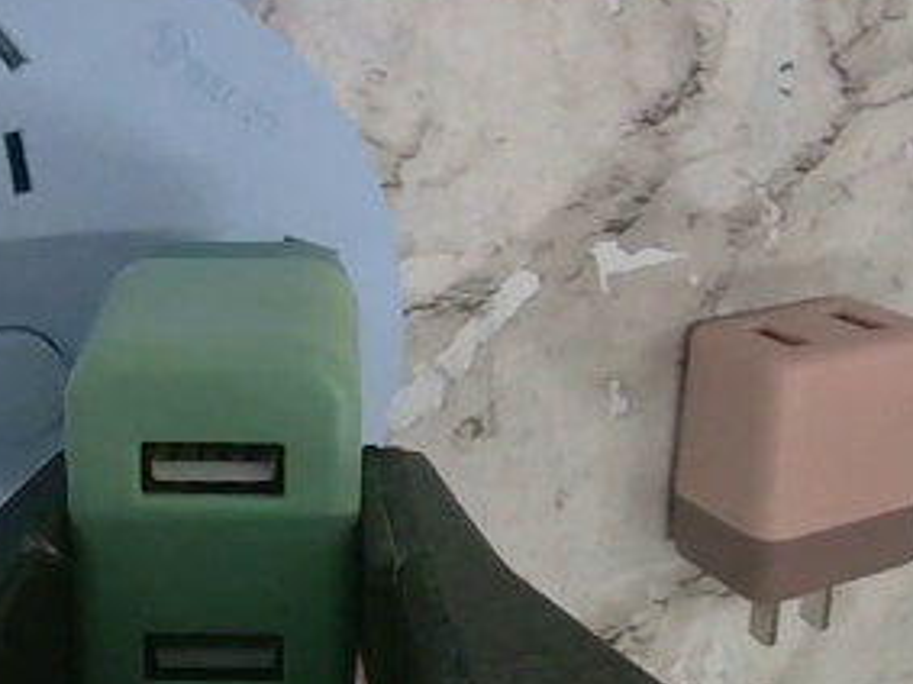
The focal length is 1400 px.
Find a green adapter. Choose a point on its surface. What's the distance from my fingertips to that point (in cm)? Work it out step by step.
Where the fingertips would meet: pixel (228, 479), depth ≈ 14.9 cm
Green adapter: pixel (211, 392), depth ≈ 11.9 cm
Ahead = object depth - fingertip depth = 11.9 - 14.9 = -3.0 cm
Right of the fingertips ≈ 0.0 cm
Down from the fingertips ≈ -1.1 cm
Total distance = √(ahead² + right² + down²) = √((-3.0)² + 0.0² + (-1.1)²) = 3.2 cm
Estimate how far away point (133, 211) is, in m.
0.163
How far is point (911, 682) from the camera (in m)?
0.308
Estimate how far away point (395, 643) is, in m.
0.099
